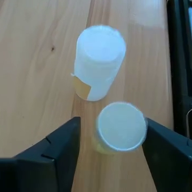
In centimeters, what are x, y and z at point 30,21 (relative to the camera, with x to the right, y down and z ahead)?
(-7.1, -8.1, 18.6)

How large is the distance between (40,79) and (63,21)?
0.076 meters

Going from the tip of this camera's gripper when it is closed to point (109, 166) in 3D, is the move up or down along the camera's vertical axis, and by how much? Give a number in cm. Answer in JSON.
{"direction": "down", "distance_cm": 3.8}

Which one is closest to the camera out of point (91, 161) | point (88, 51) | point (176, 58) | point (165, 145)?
point (165, 145)

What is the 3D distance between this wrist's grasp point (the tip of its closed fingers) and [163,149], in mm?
40

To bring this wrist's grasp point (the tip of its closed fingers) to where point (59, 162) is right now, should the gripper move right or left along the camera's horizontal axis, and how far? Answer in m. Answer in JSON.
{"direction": "left", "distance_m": 0.023}

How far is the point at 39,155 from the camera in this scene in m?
0.062

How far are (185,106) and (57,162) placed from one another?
142 millimetres

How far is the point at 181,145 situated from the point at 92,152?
8.9 centimetres

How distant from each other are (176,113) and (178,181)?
11.7 cm

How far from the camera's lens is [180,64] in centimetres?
18.7

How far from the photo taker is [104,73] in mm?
117

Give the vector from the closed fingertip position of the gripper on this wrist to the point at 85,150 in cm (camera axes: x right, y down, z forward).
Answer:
(-1.8, 2.5, 3.5)

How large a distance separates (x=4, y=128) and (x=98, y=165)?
0.083 metres

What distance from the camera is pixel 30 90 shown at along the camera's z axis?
0.515 feet

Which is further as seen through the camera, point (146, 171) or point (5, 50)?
point (5, 50)

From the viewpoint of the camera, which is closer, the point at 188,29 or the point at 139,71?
the point at 139,71

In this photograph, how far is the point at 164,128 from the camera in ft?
0.283

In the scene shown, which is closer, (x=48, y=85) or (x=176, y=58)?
(x=48, y=85)

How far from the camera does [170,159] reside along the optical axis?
6.9cm

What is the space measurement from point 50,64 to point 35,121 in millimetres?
58

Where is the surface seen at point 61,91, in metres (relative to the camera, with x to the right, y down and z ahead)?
(-0.033, -0.005, 0.161)

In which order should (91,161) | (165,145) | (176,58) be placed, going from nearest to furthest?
(165,145)
(91,161)
(176,58)

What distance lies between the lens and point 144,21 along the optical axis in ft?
0.690

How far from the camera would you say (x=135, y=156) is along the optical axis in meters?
0.148

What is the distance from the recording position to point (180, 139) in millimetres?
74

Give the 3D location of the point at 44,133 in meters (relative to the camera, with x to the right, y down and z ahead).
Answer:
(-0.044, 0.032, 0.144)
